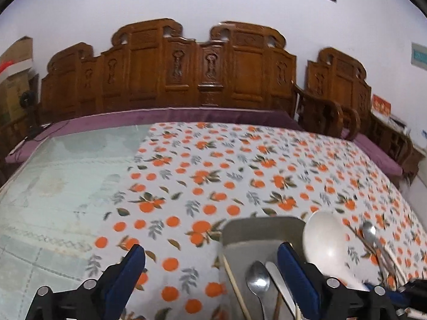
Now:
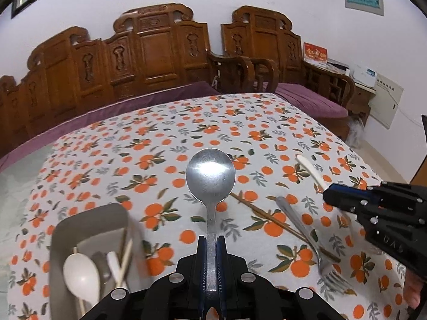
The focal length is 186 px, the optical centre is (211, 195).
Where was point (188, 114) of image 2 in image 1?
[298, 146]
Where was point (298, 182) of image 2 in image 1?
[384, 228]
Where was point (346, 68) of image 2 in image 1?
[404, 126]
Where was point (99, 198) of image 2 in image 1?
[242, 204]
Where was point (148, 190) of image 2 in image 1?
[291, 210]
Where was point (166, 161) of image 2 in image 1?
[298, 186]
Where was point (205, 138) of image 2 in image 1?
[321, 175]
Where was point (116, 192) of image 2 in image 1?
[260, 203]
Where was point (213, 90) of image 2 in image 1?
[296, 124]
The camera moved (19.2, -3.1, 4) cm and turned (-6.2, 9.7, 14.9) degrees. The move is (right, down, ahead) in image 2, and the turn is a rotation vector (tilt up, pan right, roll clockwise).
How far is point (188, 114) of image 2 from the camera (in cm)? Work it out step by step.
In image 1: (298, 146)
Lens distortion: too large to triangulate
Depth by eye: about 49.0 cm
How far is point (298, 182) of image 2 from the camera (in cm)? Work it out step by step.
In image 1: (384, 228)
Lens distortion: too large to triangulate
Depth by eye: about 30.7 cm
